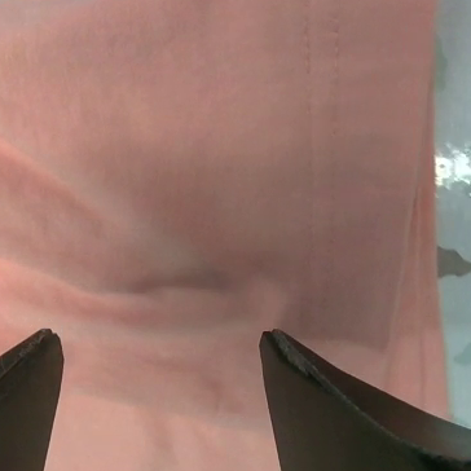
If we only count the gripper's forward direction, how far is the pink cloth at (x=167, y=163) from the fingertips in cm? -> 3.8 centimeters
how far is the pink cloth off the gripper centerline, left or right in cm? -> Right 0.2 centimeters
